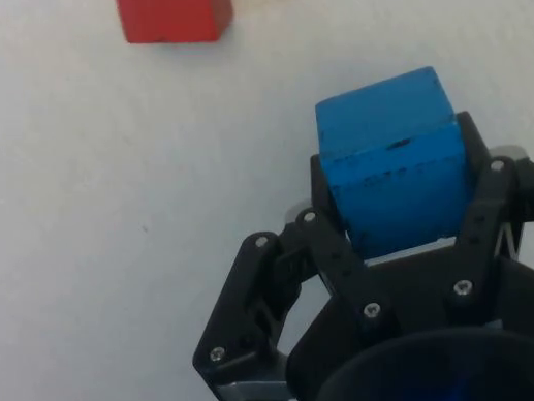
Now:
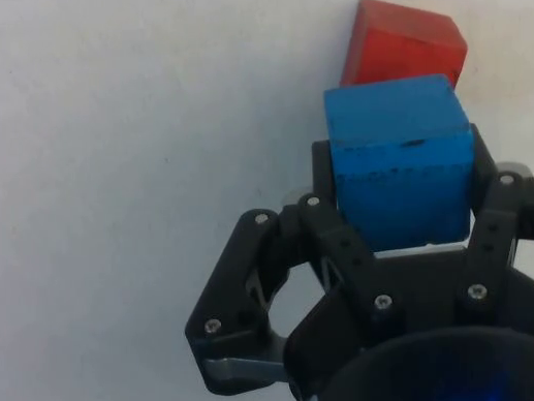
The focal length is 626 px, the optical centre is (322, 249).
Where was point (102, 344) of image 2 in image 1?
[57, 316]
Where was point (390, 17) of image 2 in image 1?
out of view
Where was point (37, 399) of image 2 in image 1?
[26, 377]
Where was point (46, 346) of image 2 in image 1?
[13, 324]
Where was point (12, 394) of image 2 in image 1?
[4, 375]
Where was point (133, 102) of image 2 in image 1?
out of view
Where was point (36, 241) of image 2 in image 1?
out of view
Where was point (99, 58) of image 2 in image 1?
out of view
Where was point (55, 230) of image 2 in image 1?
out of view
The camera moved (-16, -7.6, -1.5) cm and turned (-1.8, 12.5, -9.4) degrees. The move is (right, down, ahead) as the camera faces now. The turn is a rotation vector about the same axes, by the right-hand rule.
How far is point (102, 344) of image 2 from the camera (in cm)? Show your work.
Match in image 1: (57, 316)
Lens distortion: small
Without the rotation = (57, 316) rotated by (1.8, -12.5, 9.4) degrees = (-129, 242)
Parallax in x = -129 - 102 = -231 px
Pixels from centre = -129 - 322 = -451 px
Depth = (focal length × move right - pixels from centre × move ahead) / parallax = (626 × (-16) - (-451) × (-1.5)) / (-231) = (-10016 - 676.5) / (-231) = -10692.5 / (-231) = 46.3 cm
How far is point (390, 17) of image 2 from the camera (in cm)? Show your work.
Match in image 1: out of view, so can't triangulate
Depth by eye ≈ 30.1 cm
